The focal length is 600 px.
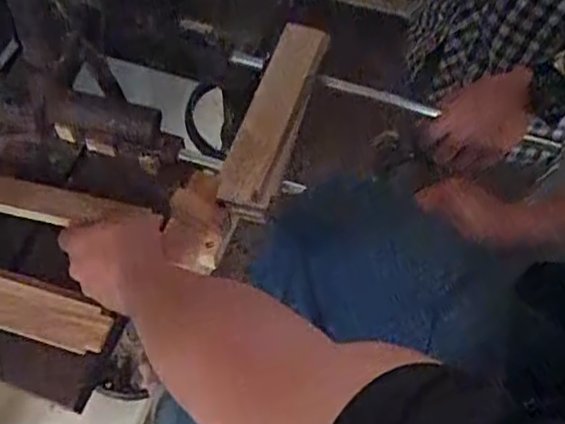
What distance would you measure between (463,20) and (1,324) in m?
0.666

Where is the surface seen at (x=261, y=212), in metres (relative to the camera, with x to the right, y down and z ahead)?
(-0.023, 0.000, 0.627)

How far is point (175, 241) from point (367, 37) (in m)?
0.560

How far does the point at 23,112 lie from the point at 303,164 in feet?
1.010

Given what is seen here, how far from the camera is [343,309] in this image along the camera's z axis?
0.834m

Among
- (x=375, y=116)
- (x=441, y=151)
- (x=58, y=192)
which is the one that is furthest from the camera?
(x=375, y=116)

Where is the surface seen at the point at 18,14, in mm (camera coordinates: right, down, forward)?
(-212, -159, 481)

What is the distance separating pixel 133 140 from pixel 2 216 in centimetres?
16.0

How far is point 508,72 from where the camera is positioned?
754 mm

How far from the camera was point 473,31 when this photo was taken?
79.0 cm

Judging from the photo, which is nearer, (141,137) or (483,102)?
(141,137)

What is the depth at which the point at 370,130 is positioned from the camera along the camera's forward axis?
0.805m

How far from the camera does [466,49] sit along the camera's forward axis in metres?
0.816

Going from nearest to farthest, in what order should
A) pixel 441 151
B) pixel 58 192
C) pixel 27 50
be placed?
1. pixel 27 50
2. pixel 58 192
3. pixel 441 151

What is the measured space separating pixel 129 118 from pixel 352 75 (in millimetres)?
494

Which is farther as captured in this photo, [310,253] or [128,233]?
[310,253]

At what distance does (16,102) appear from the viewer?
56.9cm

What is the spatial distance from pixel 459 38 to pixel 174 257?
1.615 ft

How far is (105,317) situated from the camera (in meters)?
0.578

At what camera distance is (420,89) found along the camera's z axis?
0.881 m

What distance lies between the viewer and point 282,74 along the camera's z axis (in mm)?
690

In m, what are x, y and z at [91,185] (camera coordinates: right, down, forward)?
(-0.236, -0.032, 0.741)

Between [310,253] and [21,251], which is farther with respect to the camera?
[310,253]
